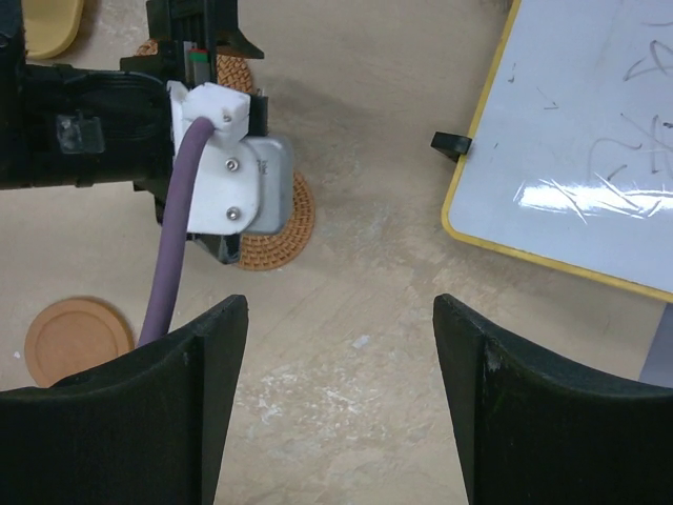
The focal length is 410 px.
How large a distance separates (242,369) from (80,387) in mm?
303

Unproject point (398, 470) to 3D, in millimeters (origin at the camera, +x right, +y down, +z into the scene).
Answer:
(49, 189, 366)

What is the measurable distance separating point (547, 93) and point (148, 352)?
0.321 meters

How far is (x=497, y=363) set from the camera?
89 millimetres

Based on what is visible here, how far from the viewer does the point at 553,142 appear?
0.297m

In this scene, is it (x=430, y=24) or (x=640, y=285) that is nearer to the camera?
(x=640, y=285)

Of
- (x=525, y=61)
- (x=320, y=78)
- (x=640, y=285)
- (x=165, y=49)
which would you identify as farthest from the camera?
(x=320, y=78)

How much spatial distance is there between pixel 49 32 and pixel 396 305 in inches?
14.51

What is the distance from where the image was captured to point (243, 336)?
14.5 cm

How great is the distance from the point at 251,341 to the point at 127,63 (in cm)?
22.6

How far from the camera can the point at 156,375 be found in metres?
0.079

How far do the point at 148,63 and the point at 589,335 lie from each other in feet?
1.289

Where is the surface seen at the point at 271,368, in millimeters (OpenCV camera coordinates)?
(-62, 96, 359)

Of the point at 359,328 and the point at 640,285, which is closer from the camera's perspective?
the point at 640,285

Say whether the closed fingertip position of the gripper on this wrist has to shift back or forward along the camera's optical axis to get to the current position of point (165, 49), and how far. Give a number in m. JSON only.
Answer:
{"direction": "forward", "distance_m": 0.045}

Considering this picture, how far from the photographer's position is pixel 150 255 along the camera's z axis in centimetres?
35.2

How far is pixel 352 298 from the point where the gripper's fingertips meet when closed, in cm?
21.0

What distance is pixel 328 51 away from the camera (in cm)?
34.9

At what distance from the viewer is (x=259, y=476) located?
0.363 m

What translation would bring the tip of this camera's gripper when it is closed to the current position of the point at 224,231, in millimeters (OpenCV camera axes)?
(-49, -27, 24)

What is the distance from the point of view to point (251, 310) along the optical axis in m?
0.356

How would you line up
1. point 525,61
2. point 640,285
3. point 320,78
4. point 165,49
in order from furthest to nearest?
point 320,78
point 525,61
point 640,285
point 165,49

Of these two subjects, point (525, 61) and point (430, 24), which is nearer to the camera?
point (525, 61)

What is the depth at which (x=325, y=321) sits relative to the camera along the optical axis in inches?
14.11

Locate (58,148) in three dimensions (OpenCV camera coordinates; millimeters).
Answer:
(-129, -49, 184)

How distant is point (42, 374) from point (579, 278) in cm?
47.5

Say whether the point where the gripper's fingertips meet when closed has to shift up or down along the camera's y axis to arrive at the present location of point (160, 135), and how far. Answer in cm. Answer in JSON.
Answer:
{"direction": "up", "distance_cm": 7.8}
